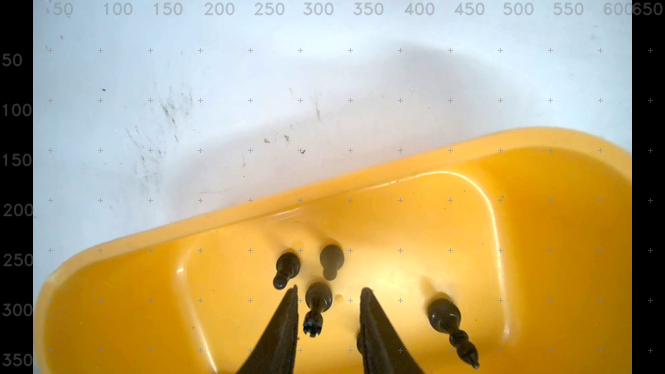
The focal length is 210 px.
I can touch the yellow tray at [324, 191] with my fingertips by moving 0.0 inches to the left, 2.1 inches up and 0.0 inches forward.
